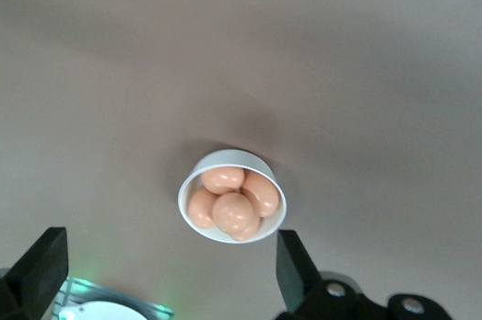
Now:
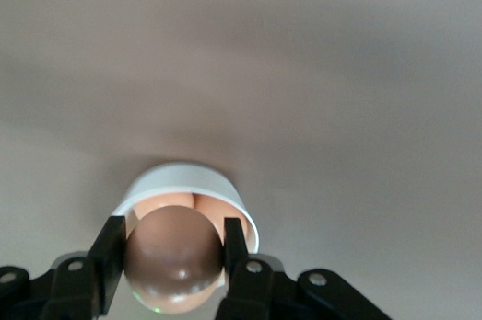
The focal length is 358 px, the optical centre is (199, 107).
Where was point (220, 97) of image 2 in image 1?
[272, 106]
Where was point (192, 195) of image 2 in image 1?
[243, 170]
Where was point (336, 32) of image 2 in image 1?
[360, 73]
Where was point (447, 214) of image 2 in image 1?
[432, 218]
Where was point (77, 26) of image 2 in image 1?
[185, 48]
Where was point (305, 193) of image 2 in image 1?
[323, 185]
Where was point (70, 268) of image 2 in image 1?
on the gripper
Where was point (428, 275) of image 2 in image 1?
[413, 266]
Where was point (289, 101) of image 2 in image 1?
[321, 116]
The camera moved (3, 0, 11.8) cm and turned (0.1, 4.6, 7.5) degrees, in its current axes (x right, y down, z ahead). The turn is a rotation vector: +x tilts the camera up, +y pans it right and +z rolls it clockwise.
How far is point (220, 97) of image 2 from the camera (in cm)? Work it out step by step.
In image 1: (272, 106)
Lens distortion: small
Corrected for the turn = (272, 106) rotated by (-0.1, -4.6, -7.5) degrees = (242, 99)
Parallax in x = 242 - 220 = 22 px
Pixels from centre = 242 - 199 = 43 px
Depth = (focal length * move right - pixels from centre * move ahead) / parallax = (358 * 3 - 43 * 11.8) / 22 = (1074 - 507.4) / 22 = 566.6 / 22 = 25.8 cm
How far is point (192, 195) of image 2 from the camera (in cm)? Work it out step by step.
In image 1: (243, 170)
Lens distortion: small
Corrected for the turn = (243, 170) rotated by (-0.1, -4.6, -7.5) degrees = (222, 166)
Parallax in x = 222 - 192 = 30 px
Pixels from centre = 222 - 199 = 23 px
Depth = (focal length * move right - pixels from centre * move ahead) / parallax = (358 * 3 - 23 * 11.8) / 30 = (1074 - 271.4) / 30 = 802.6 / 30 = 26.8 cm
